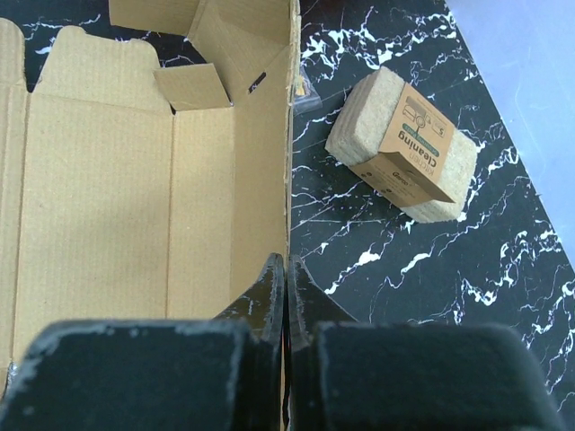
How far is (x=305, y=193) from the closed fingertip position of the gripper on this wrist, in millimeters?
194

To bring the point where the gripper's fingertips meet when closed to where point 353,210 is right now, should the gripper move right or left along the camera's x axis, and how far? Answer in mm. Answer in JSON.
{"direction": "right", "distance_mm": 66}

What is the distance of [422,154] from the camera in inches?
13.73

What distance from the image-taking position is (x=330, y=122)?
0.369 m

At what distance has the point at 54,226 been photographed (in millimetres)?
209

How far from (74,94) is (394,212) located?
0.310m

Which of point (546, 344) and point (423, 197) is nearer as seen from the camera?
point (423, 197)

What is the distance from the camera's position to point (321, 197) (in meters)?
0.345

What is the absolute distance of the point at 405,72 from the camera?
0.440 metres

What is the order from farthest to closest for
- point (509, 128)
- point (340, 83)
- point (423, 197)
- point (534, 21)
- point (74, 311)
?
point (509, 128), point (534, 21), point (340, 83), point (423, 197), point (74, 311)

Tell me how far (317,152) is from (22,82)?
239 millimetres

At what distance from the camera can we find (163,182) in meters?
0.234

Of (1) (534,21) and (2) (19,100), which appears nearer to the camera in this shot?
(2) (19,100)

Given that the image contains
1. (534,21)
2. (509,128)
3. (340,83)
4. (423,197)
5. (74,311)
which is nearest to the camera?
(74,311)

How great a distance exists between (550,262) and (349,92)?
0.399 metres

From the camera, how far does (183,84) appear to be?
23.4 cm

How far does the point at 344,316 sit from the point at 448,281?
0.368m

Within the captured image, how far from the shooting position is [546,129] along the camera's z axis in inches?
19.26

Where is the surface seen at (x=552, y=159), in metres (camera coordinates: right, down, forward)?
(0.376, -0.086, 0.500)

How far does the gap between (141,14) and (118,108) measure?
9.8 centimetres

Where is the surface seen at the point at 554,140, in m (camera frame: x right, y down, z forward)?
(0.371, -0.111, 0.489)

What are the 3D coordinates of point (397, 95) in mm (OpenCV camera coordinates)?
(106, -124, 350)

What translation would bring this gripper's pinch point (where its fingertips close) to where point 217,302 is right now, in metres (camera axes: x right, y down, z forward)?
(-0.047, 0.036, 0.084)

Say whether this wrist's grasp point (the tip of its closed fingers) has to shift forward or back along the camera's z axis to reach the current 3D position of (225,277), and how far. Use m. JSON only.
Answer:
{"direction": "forward", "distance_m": 0.085}

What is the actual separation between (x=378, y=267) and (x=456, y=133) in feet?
0.556

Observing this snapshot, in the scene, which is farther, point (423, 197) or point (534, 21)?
point (534, 21)

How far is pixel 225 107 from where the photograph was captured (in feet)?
0.802
